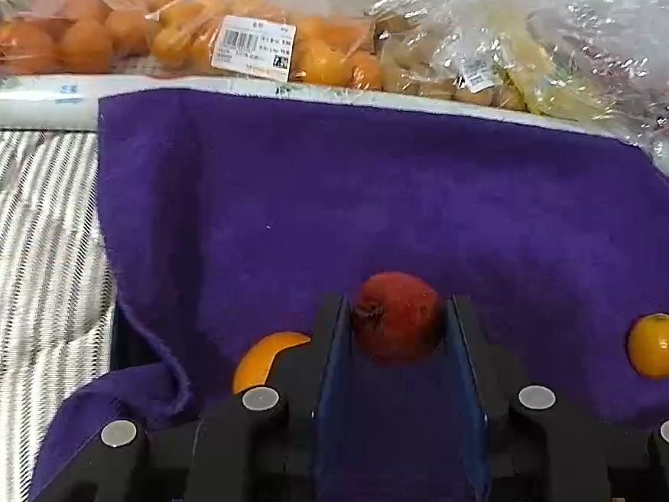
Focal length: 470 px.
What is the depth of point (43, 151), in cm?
21.6
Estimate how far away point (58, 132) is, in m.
0.23
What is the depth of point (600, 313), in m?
0.24
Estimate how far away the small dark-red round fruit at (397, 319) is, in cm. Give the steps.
True span ≈ 2.4 cm
Edges: (397, 272), (397, 363)
Span in the image = 363 − 272 = 91 px
Distance from the camera = focal length × true span / span in the image = 470 × 2.4 / 91 = 12.4 cm
